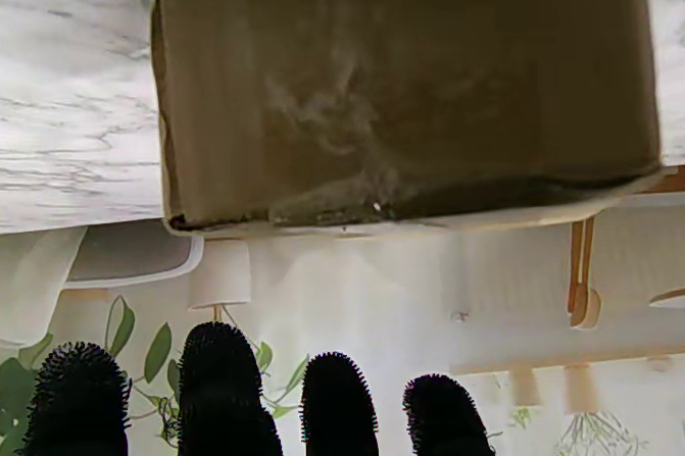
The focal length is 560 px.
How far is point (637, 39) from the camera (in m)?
0.08
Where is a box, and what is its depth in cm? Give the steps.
Pixel: (402, 64)
Endpoints: (158, 85), (650, 40)
Apparent size = √((650 − 158)² + (85 − 40)²) = 494 px
Real size ≈ 8.2 cm
Depth = focal length × real size / apparent size = 560 × 8.2 / 494 = 9.3 cm
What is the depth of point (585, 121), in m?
0.08
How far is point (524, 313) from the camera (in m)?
0.62
